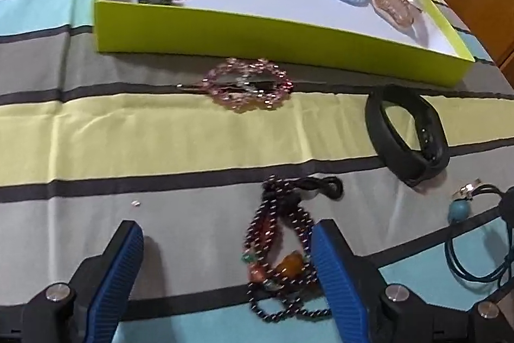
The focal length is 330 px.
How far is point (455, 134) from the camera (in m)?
0.201
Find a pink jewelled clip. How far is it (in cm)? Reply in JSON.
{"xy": [248, 84], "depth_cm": 17.1}
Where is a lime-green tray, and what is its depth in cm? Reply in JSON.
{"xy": [275, 35], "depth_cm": 17.3}
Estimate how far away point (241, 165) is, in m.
0.152
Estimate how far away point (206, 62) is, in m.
0.183
